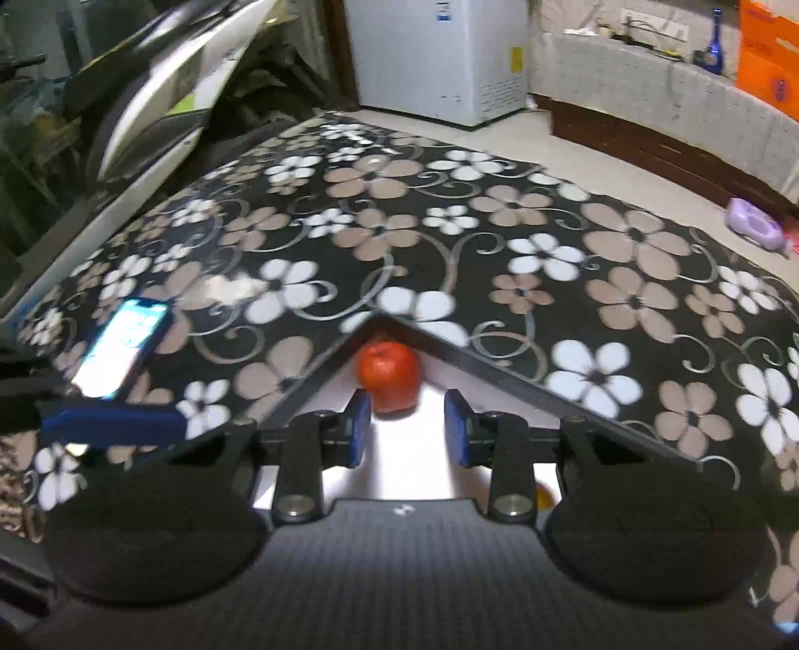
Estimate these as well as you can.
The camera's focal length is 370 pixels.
**Hey, how wide's the red fruit @ column 389, row 373? (Unit: mm) A rough figure will do. Number only.**
30

**Camera distance of the red fruit @ column 389, row 373? (Unit: mm) A rough figure will do. Number only.**
172

**What's the camera depth reading for the black flowery cloth? (Unit: mm) A rough figure will do. Number only.**
223

